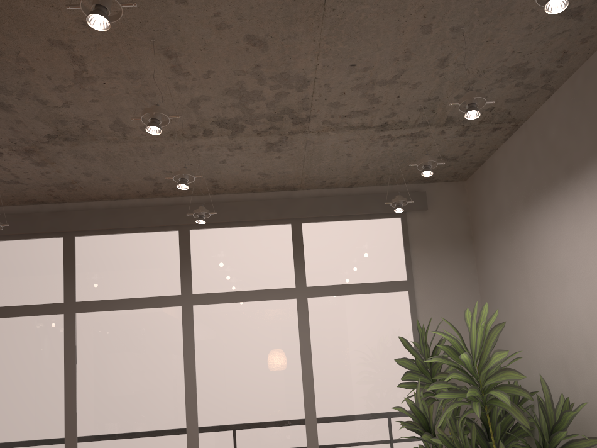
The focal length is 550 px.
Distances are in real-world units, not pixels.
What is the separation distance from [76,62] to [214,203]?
7.41ft

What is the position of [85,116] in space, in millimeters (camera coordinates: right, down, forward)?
(-1315, -655, 3515)

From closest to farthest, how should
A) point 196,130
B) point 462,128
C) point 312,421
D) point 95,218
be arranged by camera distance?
1. point 196,130
2. point 462,128
3. point 312,421
4. point 95,218

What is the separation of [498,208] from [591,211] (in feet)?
4.31

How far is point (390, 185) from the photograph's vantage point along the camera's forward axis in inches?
207

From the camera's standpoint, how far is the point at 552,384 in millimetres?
3725

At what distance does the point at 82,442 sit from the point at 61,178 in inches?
86.6

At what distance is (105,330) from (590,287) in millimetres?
3787

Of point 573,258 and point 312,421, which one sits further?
point 312,421

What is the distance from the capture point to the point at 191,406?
4.65 metres

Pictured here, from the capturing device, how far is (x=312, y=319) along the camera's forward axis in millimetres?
4886

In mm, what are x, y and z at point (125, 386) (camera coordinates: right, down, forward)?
(-1489, 1392, 4677)

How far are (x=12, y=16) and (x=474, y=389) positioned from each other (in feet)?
9.87

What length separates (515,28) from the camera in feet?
9.62

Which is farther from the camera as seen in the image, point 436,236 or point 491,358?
point 436,236

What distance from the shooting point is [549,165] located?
373 centimetres

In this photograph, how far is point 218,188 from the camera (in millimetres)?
4983

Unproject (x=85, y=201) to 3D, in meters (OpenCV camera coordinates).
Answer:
(-1.92, -0.20, 5.07)

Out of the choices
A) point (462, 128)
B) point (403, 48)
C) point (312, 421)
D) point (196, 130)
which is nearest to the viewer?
point (403, 48)

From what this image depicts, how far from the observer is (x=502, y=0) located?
2.71 m

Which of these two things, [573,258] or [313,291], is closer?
[573,258]

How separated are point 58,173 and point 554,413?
387 cm

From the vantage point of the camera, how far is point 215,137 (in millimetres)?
3941
